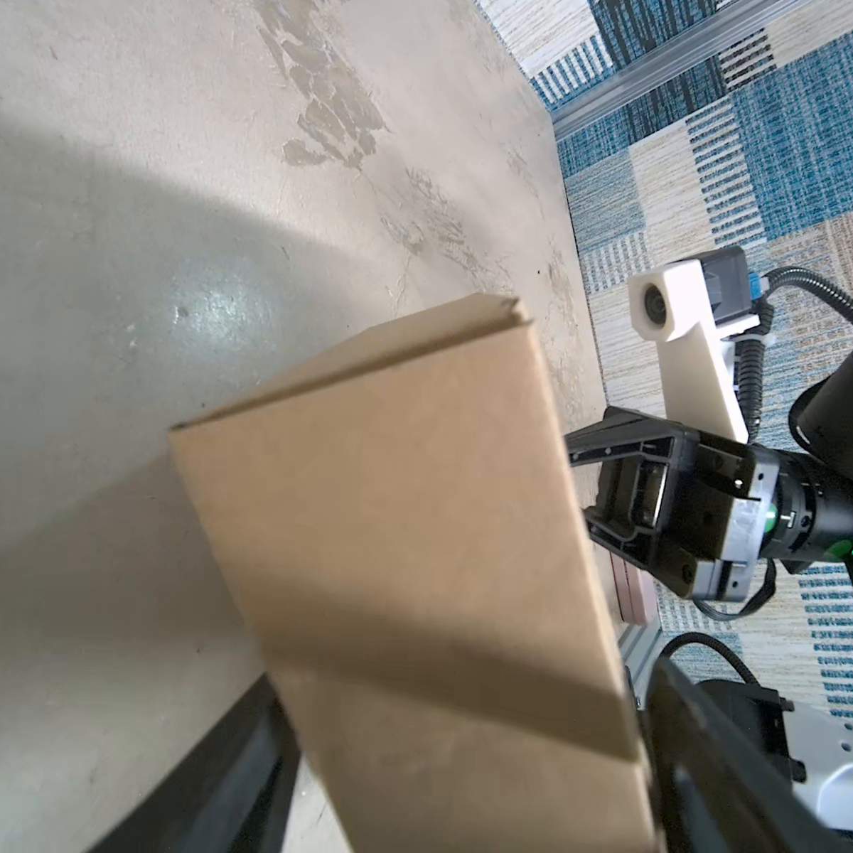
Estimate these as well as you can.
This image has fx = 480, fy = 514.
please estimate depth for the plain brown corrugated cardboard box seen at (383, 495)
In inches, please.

2.6

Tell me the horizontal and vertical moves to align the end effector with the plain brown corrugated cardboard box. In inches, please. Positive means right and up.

(-0.5, 1.9)

